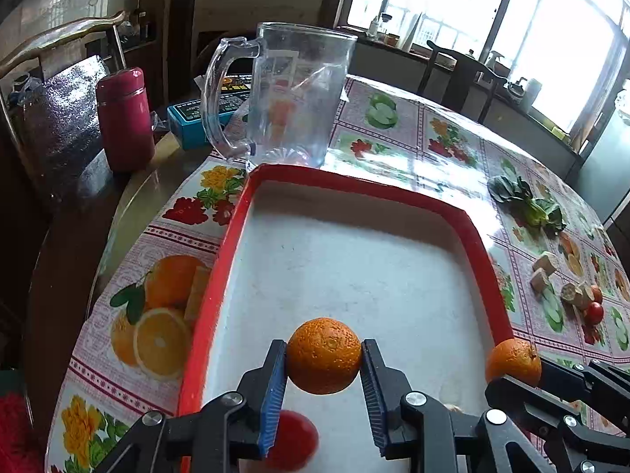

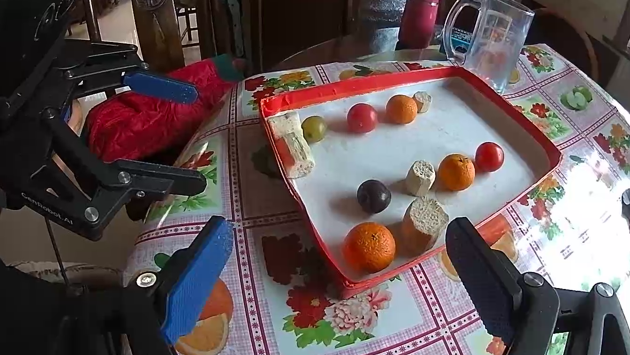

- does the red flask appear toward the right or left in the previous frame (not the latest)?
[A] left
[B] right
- A
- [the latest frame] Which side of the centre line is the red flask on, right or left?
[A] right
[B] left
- A
